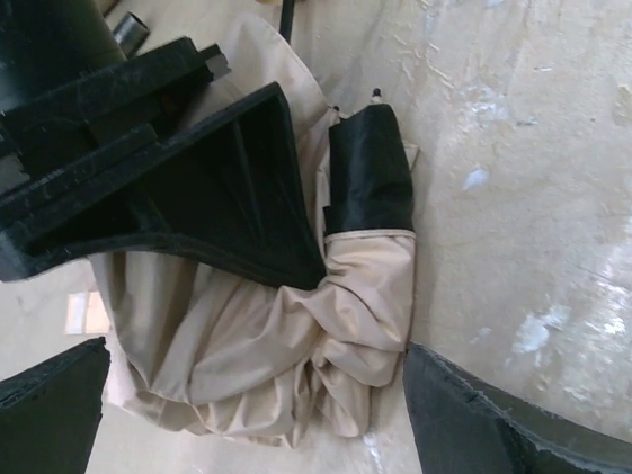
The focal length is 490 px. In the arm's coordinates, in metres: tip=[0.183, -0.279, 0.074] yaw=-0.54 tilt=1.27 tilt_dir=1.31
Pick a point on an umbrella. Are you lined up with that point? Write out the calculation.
Umbrella: at (362, 305)
Going straight down, the gripper lands at: (324, 365)
Error right in the picture ≈ 0.017 m
Error up in the picture ≈ 0.020 m
Picture right, in the arm's axes = (cos(yaw), sin(yaw)) = (cos(-0.54), sin(-0.54)) = (0.858, -0.514)
Picture up, in the arm's axes = (-sin(yaw), cos(yaw)) = (0.514, 0.858)
Move = error right * picture right + error up * picture up = 0.017 * (0.858, -0.514) + 0.020 * (0.514, 0.858) = (0.025, 0.008) m
New position = tip + move = (0.183, -0.279) + (0.025, 0.008) = (0.208, -0.271) m
Length of the move = sqrt(0.025^2 + 0.008^2) = 0.026 m
Lined up (within 0.02 m)? 0.026 >= 0.02, so no
